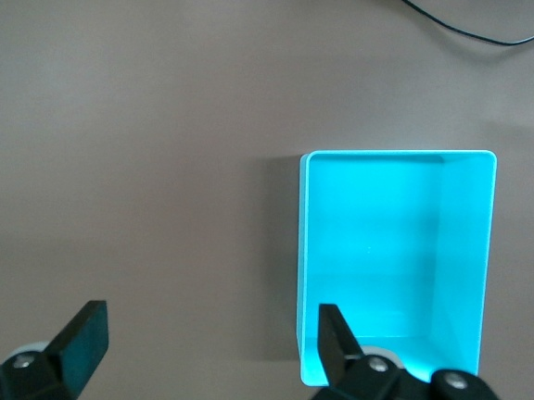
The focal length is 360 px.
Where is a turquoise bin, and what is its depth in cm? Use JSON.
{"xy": [395, 223], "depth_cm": 55.6}
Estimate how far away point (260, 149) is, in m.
0.543
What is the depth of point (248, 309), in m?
0.575
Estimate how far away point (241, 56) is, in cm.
52.7
